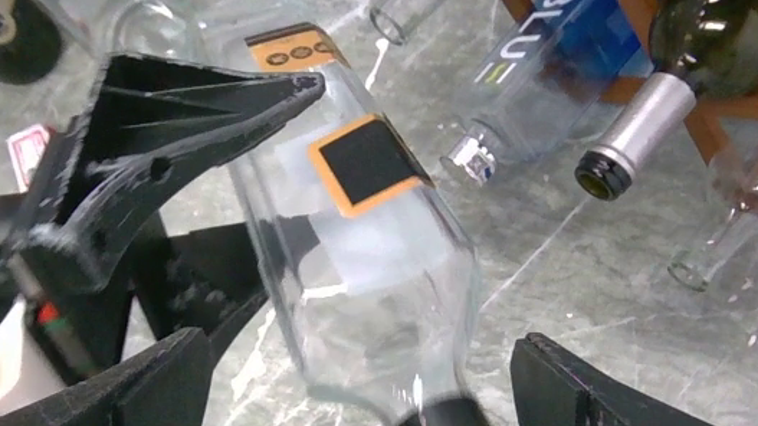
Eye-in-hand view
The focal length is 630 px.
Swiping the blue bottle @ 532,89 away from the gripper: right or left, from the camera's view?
Right.

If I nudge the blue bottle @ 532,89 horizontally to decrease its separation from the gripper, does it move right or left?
Left.

